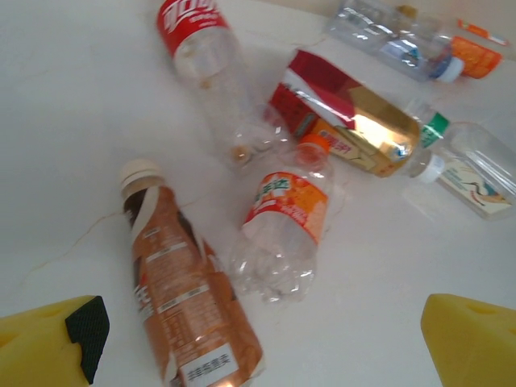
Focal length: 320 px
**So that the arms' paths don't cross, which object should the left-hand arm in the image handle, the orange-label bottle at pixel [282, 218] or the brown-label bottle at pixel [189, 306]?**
The brown-label bottle

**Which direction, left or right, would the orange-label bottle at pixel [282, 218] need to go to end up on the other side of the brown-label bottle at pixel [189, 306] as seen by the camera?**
Left

